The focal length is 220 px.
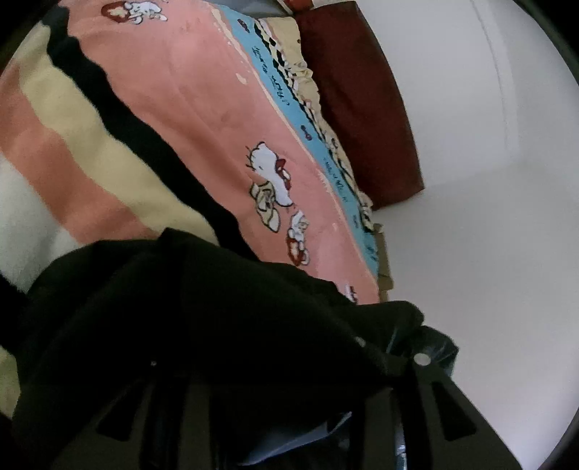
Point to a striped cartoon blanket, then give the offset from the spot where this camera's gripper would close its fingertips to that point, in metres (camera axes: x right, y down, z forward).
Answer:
(188,119), offset (-0.098, -0.160, 0.052)

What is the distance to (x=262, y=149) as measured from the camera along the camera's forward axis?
0.353 m

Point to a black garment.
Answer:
(203,325)

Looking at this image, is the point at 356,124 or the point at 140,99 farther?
the point at 356,124

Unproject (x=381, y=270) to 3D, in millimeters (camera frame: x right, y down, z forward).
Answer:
(590, 169, 1279)

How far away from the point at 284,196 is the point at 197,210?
0.241 meters

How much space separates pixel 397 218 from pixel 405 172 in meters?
0.347

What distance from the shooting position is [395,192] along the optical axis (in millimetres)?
1475

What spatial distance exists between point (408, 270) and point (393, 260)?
13.6 cm

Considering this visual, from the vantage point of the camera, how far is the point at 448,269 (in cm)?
103.4

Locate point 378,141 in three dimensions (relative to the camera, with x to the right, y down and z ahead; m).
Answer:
(0.582, -0.644, 1.211)

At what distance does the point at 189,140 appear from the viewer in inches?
7.00

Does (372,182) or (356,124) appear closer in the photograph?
(356,124)

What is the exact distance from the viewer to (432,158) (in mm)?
1311

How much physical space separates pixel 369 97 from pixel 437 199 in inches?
36.34

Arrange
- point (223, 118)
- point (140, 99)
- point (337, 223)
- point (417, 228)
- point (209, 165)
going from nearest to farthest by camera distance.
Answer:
point (140, 99)
point (209, 165)
point (223, 118)
point (337, 223)
point (417, 228)

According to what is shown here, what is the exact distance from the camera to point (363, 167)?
1.339 meters

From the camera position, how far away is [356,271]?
884 mm

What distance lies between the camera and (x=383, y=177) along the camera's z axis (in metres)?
1.391
